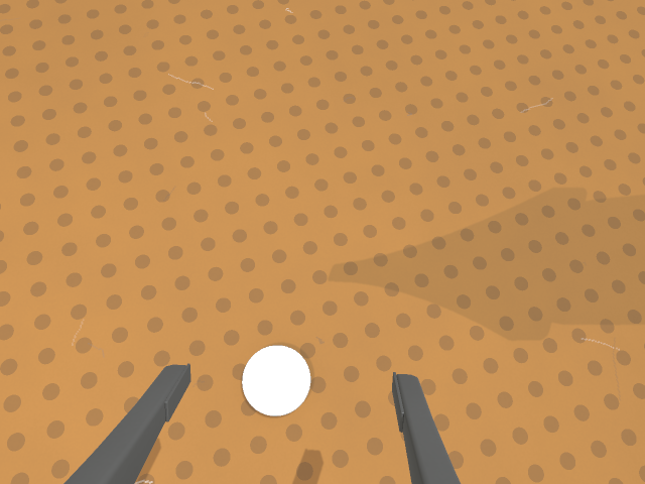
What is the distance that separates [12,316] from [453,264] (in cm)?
17.0

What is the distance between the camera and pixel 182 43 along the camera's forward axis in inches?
8.90

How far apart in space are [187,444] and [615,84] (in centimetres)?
24.9

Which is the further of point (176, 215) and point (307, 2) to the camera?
point (307, 2)

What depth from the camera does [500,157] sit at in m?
0.215

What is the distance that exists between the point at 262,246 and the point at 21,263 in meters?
0.092

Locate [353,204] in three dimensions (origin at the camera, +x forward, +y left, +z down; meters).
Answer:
(0.202, -0.013, -0.016)

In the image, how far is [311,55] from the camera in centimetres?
22.8

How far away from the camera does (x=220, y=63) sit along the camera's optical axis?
223mm

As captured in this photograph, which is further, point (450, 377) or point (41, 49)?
point (41, 49)

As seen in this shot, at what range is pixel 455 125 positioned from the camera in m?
0.220

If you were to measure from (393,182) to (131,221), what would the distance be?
11.0 cm

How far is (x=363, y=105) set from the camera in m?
0.220

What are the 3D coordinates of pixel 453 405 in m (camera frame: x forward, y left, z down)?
(0.176, -0.048, 0.060)

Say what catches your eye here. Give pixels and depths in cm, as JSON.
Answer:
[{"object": "coin", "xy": [276, 380], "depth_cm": 17.3}]

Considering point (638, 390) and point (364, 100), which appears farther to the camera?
point (364, 100)

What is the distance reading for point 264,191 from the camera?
20.2 cm

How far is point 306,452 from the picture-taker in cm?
16.7
